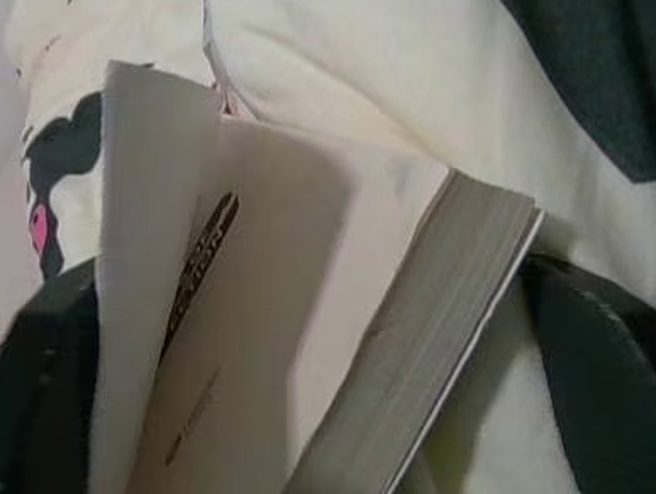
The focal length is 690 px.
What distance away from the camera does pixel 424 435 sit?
0.347 feet

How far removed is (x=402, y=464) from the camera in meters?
0.105

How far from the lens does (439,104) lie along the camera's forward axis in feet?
0.442

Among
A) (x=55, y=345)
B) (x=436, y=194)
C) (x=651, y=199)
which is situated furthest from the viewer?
(x=651, y=199)

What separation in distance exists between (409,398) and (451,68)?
0.213ft

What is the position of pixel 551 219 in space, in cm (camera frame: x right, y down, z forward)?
(3.7, -0.5, 12.1)

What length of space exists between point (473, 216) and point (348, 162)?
0.084ft

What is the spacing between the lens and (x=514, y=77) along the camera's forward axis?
131mm

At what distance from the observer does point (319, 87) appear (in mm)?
161

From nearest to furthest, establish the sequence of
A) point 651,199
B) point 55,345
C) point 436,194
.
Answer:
point 55,345 < point 436,194 < point 651,199

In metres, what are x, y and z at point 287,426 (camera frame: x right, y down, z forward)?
(-0.006, 0.025, 0.100)

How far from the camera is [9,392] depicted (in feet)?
0.232

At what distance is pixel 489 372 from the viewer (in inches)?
4.26

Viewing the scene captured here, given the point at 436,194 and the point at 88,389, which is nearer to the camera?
the point at 88,389

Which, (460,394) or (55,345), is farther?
(460,394)

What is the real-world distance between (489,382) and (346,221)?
0.032m

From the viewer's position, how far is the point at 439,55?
0.137 meters

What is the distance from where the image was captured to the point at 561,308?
9.8 centimetres

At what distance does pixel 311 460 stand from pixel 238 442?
14 mm

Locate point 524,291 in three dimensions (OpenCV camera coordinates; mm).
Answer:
(29, 6, 107)

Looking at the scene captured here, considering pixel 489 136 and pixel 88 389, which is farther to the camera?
pixel 489 136

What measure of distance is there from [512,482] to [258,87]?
11.1cm
